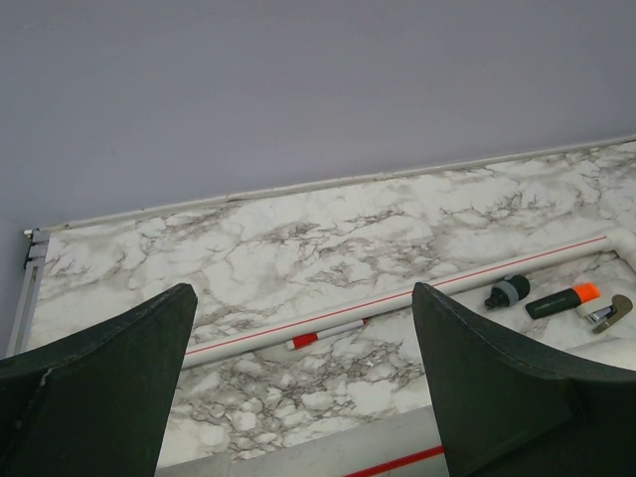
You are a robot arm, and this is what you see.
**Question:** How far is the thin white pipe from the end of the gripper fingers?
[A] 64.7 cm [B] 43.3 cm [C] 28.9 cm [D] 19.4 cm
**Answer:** B

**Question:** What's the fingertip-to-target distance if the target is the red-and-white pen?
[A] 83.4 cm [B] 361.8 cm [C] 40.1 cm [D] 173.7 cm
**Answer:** C

